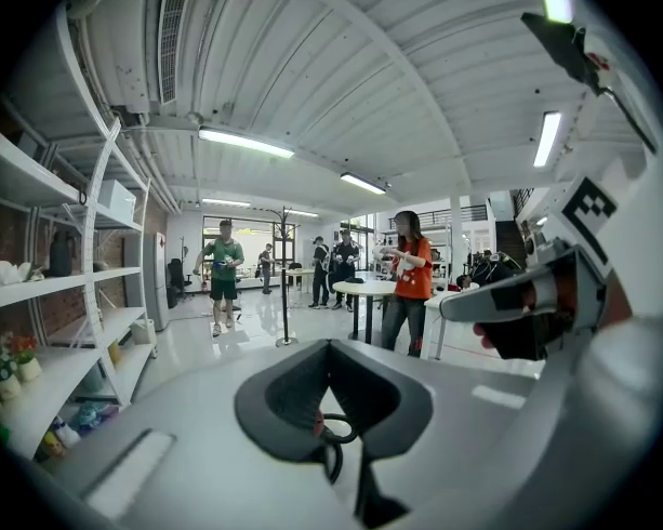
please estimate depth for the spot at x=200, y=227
392.7 centimetres
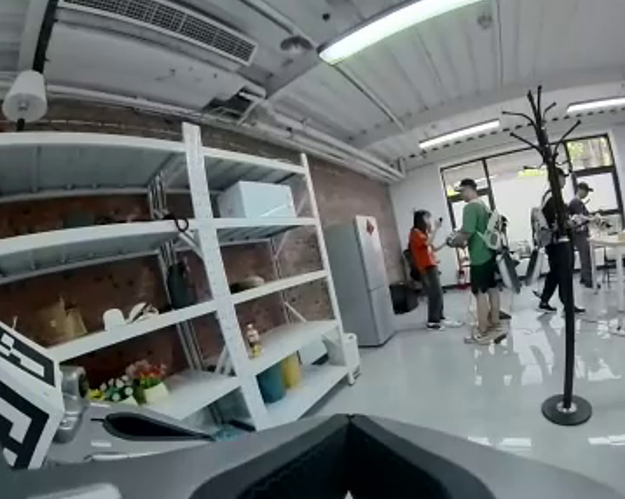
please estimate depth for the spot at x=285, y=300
232.7 centimetres
